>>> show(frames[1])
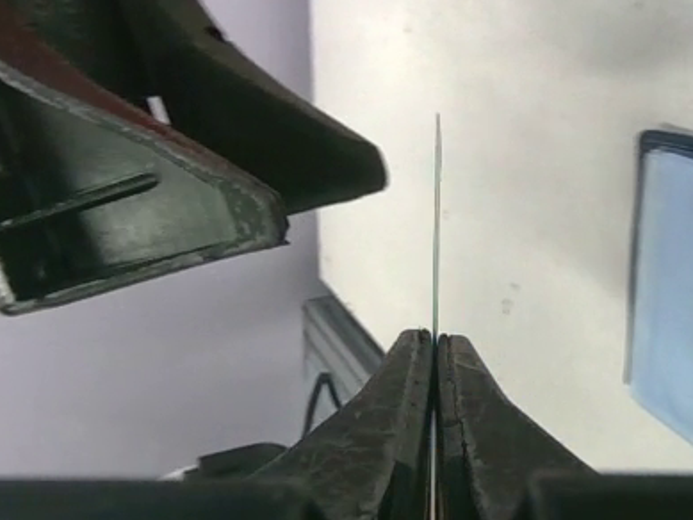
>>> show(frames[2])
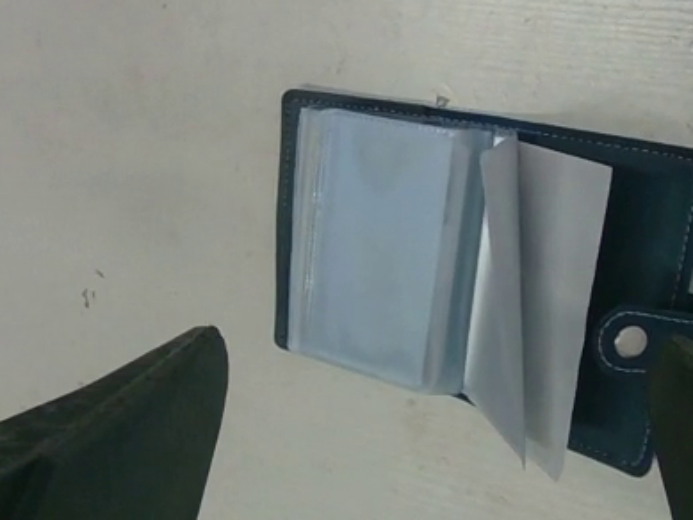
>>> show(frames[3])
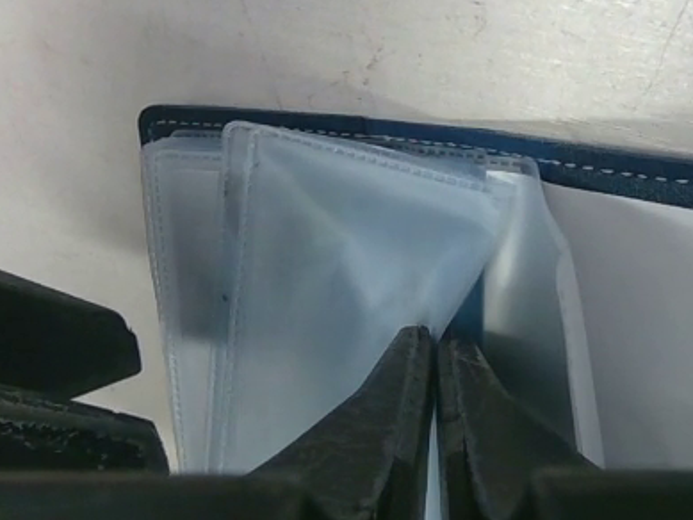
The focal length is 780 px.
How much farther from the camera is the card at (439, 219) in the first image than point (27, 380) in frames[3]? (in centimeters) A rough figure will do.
31 cm.

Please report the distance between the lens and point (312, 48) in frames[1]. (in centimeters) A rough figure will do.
70 cm.

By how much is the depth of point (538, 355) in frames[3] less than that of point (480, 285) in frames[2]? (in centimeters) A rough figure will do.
13 cm.

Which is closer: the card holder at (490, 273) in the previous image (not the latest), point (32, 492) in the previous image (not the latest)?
Point (32, 492) in the previous image (not the latest).

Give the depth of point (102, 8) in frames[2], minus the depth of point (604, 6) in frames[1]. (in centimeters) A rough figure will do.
5 cm.

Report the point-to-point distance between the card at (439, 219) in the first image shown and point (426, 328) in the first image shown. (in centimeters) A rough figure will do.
8 cm.

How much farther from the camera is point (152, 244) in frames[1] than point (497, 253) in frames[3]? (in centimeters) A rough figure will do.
7 cm.

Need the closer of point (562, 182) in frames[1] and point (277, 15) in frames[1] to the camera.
Point (562, 182) in frames[1].

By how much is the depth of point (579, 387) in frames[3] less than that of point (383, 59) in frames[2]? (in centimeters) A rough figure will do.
14 cm.

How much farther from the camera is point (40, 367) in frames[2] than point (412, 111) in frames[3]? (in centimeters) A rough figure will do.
26 cm.

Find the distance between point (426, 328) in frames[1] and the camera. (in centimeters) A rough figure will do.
51 cm.

